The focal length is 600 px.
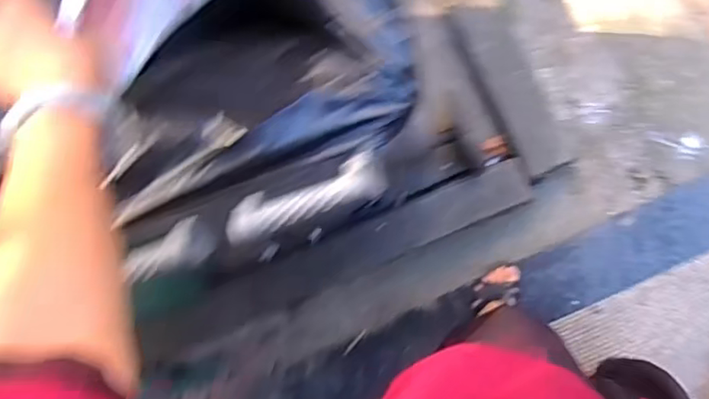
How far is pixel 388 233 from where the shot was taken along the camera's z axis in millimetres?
1268

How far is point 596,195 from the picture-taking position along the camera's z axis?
1215mm

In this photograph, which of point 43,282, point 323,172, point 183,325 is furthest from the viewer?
point 183,325

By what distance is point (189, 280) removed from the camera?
129.8cm

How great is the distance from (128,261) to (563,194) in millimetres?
882

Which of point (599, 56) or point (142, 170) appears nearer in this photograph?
point (142, 170)

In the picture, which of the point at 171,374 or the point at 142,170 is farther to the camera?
the point at 171,374

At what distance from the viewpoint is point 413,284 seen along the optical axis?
1309 mm

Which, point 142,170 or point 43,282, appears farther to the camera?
point 142,170

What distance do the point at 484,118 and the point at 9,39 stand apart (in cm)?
91.5

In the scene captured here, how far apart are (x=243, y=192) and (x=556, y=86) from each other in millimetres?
866

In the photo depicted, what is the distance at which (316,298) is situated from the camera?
1.347m

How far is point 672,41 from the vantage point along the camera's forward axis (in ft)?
3.780

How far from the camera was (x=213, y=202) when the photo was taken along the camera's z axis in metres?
0.634

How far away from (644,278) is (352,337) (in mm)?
628

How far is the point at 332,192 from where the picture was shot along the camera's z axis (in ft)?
1.904

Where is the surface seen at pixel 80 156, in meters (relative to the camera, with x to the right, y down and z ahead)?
(-0.180, -0.032, 0.456)

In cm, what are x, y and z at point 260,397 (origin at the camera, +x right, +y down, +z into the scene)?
(-17.9, 40.4, 135.9)

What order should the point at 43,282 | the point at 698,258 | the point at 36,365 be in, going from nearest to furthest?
the point at 36,365
the point at 43,282
the point at 698,258

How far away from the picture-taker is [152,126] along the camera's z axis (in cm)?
63.5

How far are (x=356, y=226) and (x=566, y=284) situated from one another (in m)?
0.458

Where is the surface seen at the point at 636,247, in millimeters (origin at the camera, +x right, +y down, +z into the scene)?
(587, 103, 1184)

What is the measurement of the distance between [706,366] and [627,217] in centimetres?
33.1
